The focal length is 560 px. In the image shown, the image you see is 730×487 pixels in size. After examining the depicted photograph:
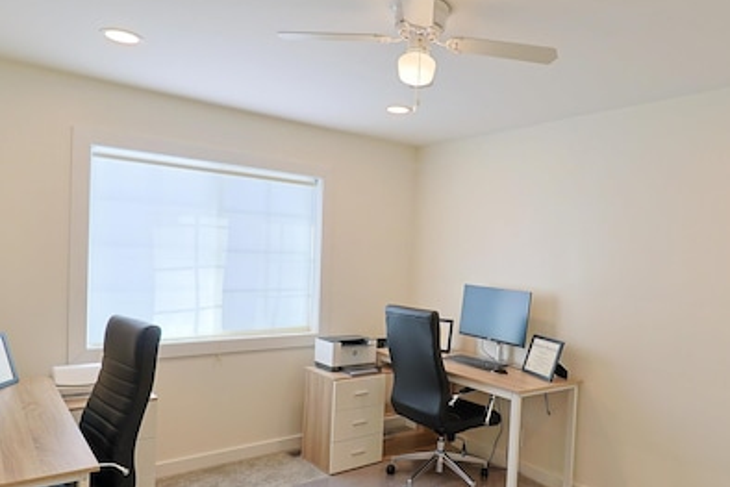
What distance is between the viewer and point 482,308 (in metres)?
3.77

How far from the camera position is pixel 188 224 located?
3.80m

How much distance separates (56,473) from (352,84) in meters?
2.17

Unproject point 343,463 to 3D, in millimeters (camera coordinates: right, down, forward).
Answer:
(-129, 1469, 3687)

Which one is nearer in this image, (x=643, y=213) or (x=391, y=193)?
(x=643, y=213)

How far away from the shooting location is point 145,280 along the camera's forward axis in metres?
3.66

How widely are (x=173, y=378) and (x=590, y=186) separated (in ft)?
9.42

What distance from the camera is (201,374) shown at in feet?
12.2

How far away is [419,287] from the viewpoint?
4607 millimetres

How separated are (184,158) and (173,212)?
0.35 metres

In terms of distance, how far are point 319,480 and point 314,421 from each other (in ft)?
1.37

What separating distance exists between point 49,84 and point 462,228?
2714 mm

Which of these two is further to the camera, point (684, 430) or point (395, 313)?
point (395, 313)

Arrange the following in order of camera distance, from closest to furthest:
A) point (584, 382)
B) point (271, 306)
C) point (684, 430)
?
point (684, 430)
point (584, 382)
point (271, 306)

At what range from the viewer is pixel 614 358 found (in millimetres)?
3115

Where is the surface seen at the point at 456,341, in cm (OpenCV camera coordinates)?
(71, 75, 415)

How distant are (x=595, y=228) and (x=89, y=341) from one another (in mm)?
3056

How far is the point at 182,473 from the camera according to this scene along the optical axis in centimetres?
362

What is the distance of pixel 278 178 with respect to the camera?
13.5 ft

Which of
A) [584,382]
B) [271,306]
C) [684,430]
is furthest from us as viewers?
[271,306]

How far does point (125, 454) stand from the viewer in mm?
2202

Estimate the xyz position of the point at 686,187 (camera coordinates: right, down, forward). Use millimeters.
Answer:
(1730, -299, 2821)

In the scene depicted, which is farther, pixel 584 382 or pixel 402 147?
pixel 402 147
